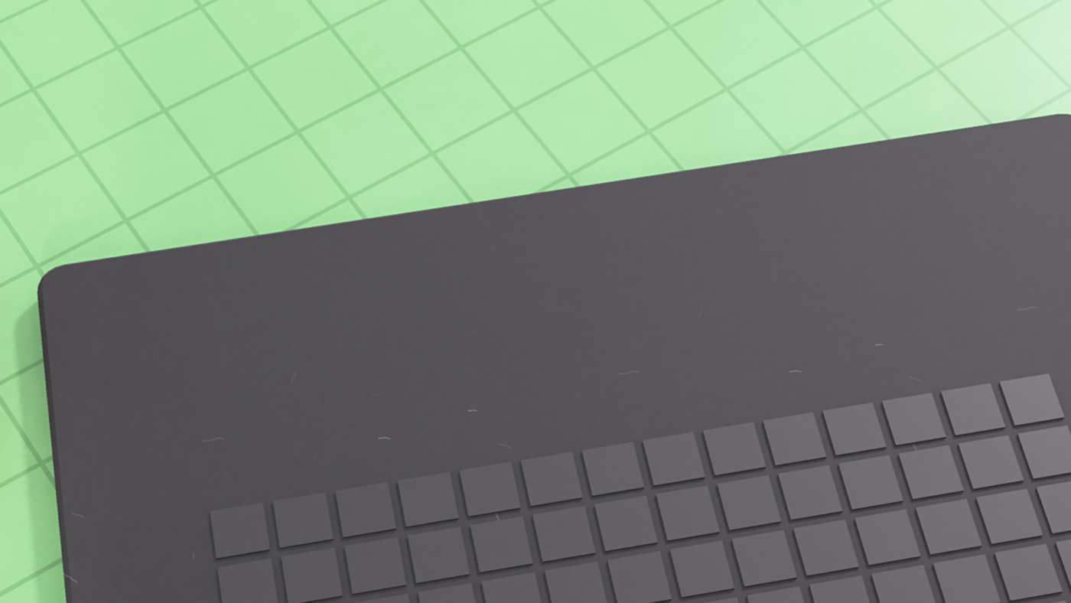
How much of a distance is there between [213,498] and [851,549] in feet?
0.63

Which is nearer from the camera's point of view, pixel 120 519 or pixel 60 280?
pixel 120 519

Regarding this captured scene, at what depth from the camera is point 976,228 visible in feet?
2.54

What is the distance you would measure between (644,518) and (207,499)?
132mm

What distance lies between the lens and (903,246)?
76.9 centimetres

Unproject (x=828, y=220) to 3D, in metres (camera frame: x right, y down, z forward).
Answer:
(0.096, -0.027, 0.775)

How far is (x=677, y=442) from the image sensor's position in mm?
727

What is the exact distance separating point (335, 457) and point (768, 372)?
0.451 feet

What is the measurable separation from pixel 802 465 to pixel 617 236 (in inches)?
3.97

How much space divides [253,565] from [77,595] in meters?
0.05

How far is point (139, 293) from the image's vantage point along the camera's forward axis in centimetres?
75.6

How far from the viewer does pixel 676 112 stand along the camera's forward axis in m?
0.81

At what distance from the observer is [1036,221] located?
2.543 feet

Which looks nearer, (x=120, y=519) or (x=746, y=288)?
(x=120, y=519)

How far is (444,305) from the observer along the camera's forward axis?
29.73 inches

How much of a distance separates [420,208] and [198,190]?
0.245 feet

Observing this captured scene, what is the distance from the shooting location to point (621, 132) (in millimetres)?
808

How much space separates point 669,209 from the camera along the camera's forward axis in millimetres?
776

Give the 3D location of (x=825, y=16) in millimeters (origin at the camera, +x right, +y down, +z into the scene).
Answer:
(102, -101, 837)

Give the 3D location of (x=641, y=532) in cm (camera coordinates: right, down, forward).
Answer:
(3.2, 6.9, 71.0)
